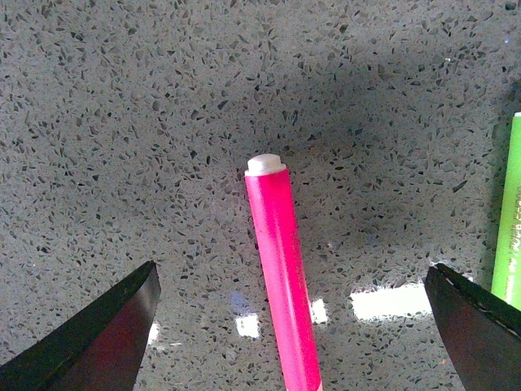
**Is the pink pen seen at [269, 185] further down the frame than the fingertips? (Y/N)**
N

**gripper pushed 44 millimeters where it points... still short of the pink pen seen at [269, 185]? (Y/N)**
N

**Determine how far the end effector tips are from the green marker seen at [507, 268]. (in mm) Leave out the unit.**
81

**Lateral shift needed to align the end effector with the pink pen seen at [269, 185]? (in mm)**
left by 5

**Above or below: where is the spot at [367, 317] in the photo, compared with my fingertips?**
below

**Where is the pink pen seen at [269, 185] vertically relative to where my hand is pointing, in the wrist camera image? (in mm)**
up by 18

